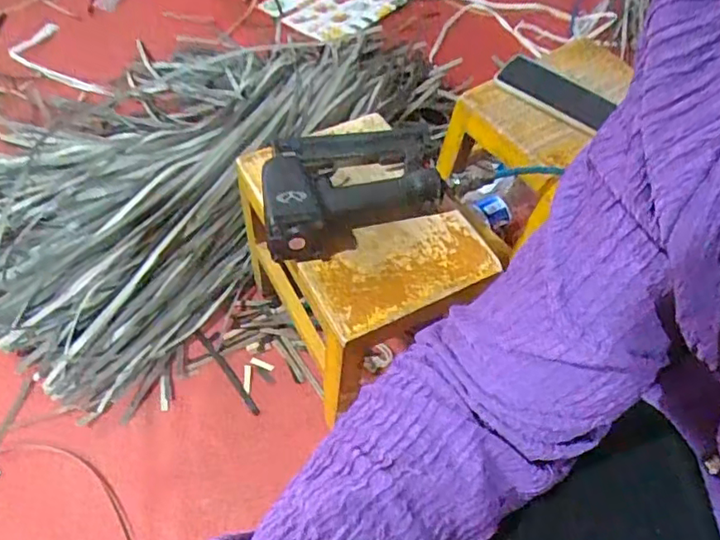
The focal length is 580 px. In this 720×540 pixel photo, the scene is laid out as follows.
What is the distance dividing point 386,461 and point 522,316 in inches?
3.53

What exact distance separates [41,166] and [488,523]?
891 mm

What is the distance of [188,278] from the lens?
33.59 inches

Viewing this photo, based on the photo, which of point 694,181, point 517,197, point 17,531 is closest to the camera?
point 694,181

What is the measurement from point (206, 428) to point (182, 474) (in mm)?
64

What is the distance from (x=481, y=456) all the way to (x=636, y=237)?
0.12 meters

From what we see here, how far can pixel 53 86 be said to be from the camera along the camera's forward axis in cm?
110.8

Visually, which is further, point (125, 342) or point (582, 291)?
point (125, 342)

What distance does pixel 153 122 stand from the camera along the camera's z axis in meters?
1.04

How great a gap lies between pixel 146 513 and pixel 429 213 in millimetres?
496

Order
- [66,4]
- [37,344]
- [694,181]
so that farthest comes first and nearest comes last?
[66,4], [37,344], [694,181]

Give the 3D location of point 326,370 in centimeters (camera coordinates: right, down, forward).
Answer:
(-4.0, 12.1, 69.4)

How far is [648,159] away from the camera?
0.20 m

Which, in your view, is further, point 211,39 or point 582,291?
point 211,39

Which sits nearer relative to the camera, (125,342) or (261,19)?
(125,342)

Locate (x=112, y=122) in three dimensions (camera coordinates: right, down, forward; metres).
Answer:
(-0.446, -0.264, 1.038)

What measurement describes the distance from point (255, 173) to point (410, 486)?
0.50 meters

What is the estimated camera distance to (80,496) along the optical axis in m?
0.70

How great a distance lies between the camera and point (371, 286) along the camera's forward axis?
58.9 cm

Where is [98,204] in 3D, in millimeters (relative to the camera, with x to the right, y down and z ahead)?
(-386, -96, 852)

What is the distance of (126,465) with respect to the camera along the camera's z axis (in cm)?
72.3

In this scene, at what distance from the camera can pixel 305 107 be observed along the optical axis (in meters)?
0.94

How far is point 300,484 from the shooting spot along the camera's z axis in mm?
252
